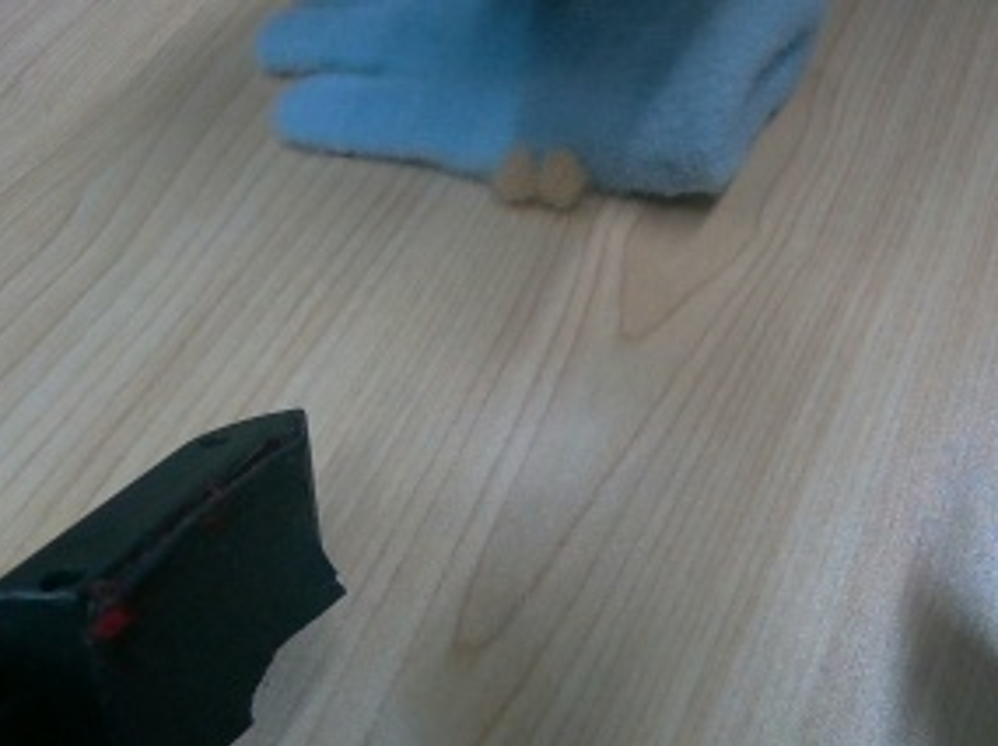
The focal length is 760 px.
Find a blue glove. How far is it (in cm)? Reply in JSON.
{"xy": [646, 85], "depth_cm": 14.0}
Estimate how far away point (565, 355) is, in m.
0.133
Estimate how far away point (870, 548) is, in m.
0.112
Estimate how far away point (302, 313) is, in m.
0.144
